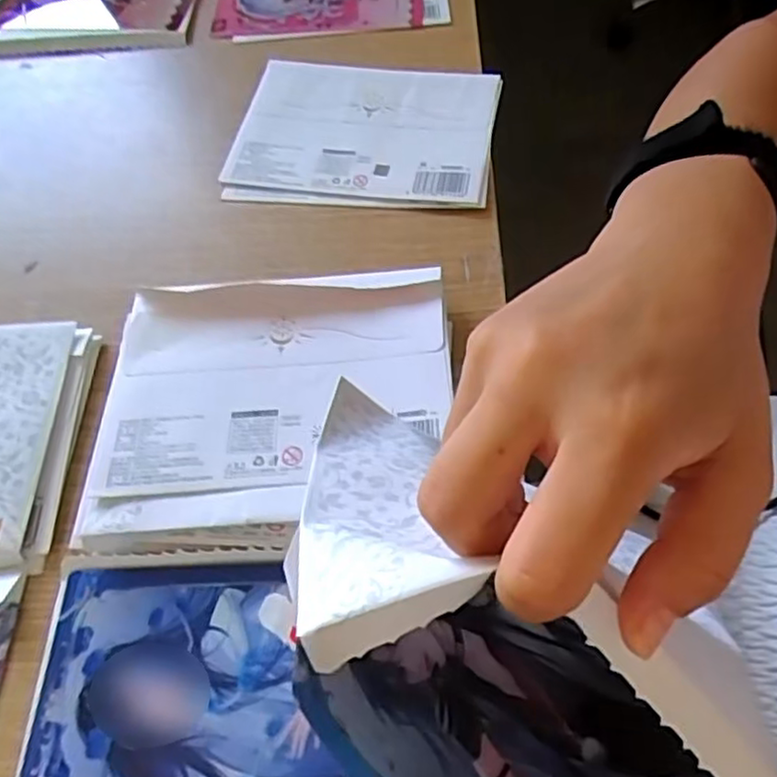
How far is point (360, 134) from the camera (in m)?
0.463
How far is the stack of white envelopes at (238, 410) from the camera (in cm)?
35.3
